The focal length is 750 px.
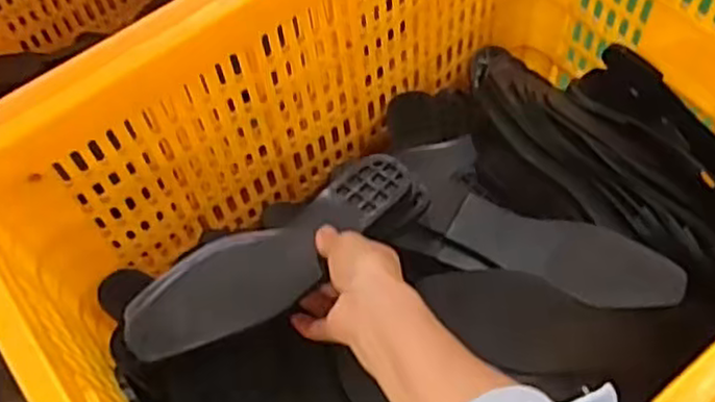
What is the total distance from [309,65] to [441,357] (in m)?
0.350

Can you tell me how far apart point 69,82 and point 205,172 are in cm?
16.1

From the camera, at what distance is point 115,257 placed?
682 millimetres

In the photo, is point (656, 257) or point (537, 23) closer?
point (656, 257)

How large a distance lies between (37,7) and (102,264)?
469mm

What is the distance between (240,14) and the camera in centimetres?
60.3

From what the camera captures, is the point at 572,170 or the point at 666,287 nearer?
the point at 666,287

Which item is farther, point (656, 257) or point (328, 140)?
point (328, 140)

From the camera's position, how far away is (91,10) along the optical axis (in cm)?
102.7

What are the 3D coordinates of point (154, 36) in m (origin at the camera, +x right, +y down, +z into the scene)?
(-0.156, -0.126, 0.577)

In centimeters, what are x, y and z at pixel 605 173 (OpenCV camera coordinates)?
(23.1, -2.6, 69.9)

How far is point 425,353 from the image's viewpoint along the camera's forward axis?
16.51 inches

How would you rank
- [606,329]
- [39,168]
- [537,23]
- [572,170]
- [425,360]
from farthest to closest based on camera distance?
[537,23] > [572,170] > [606,329] > [39,168] > [425,360]

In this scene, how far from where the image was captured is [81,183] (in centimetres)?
58.8

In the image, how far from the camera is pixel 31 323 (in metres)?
0.451

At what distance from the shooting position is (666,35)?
0.716 meters

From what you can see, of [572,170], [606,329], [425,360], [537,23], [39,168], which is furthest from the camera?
[537,23]

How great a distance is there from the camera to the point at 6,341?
17.11 inches

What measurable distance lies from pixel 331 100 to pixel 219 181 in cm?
13.3

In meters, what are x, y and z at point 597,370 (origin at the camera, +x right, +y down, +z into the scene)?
(0.199, 0.140, 0.623)

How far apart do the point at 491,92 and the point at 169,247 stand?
34.8 centimetres

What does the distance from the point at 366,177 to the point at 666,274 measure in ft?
0.879

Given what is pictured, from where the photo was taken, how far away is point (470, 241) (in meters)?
0.659
